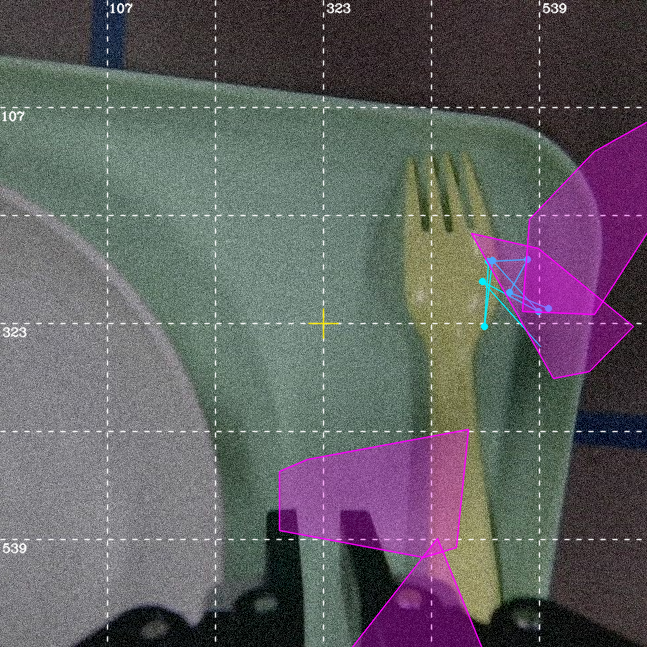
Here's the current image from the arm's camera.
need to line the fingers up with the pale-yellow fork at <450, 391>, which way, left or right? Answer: Right.
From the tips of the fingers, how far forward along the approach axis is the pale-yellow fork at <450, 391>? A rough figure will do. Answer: 23 mm.
